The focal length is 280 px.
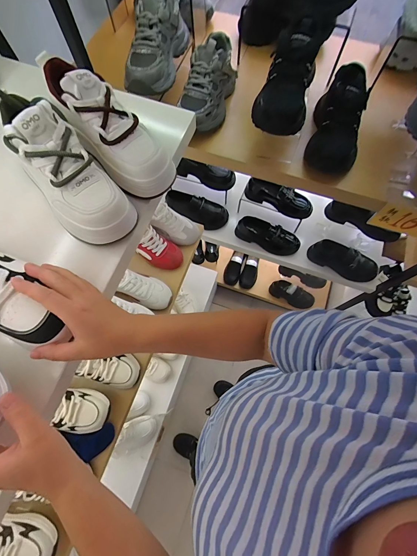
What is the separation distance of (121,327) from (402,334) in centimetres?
29.7

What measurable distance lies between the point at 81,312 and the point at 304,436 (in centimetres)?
26.4

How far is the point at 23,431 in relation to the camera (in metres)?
0.283

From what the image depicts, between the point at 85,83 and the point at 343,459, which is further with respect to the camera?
the point at 85,83

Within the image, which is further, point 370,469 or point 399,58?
point 399,58

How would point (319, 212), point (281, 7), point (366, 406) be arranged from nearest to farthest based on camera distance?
point (366, 406), point (281, 7), point (319, 212)

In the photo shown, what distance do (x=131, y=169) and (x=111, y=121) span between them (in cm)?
6.7

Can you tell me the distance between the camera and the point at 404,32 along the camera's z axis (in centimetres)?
58.8

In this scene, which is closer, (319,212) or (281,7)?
(281,7)

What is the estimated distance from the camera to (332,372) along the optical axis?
265mm

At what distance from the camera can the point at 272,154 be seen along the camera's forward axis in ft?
1.973

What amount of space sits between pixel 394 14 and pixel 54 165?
0.810 m

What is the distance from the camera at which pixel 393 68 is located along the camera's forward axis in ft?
2.318

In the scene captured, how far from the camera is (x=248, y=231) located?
970 millimetres

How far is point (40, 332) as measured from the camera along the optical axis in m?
0.335

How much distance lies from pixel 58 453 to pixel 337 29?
38.67 inches

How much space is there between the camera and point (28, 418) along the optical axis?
0.286m

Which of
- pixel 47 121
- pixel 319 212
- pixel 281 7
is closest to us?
pixel 47 121

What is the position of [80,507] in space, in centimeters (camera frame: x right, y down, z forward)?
(-13.3, 23.8, 29.2)

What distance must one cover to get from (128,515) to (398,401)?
12.95 inches

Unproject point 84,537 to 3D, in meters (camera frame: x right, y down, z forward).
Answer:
(-0.127, 0.266, 0.289)

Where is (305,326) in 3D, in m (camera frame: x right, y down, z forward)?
(0.120, 0.058, 0.340)

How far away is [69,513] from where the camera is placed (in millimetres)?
290
